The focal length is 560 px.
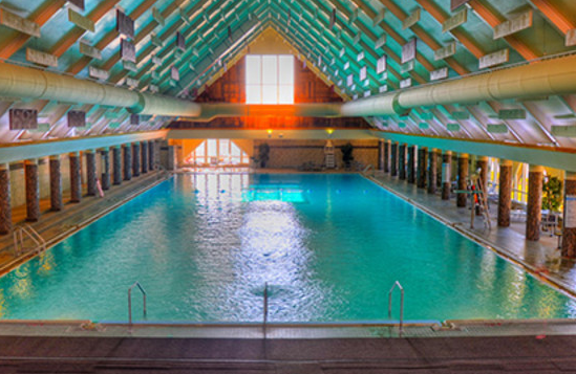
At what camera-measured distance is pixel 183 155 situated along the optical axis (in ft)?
159

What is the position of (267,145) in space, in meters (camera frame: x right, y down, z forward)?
(-1.82, -3.54, 47.14)

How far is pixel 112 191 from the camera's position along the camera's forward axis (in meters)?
31.4

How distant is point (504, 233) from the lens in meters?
20.0

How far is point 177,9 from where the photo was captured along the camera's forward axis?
19457 mm

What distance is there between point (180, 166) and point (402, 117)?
77.0ft

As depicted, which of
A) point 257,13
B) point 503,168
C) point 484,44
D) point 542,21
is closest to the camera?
point 542,21

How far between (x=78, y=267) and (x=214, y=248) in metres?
4.33

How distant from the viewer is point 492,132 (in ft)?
64.2

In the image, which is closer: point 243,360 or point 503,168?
point 243,360

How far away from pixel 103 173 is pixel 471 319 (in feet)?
94.8

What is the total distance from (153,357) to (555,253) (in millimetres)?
12739

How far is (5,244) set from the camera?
56.8ft

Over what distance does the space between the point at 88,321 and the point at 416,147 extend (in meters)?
26.9

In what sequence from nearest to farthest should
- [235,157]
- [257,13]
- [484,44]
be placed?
1. [484,44]
2. [257,13]
3. [235,157]

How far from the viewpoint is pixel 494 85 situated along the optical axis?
1293cm

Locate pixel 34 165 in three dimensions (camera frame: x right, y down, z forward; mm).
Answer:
(-9792, -849, 20960)

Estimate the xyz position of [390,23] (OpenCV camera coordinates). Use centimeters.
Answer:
(332, -531, 1837)

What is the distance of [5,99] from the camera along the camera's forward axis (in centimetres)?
1450

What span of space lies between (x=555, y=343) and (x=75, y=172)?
874 inches

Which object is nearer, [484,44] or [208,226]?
[484,44]

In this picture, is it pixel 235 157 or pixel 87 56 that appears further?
pixel 235 157

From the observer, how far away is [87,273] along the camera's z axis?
14948 mm
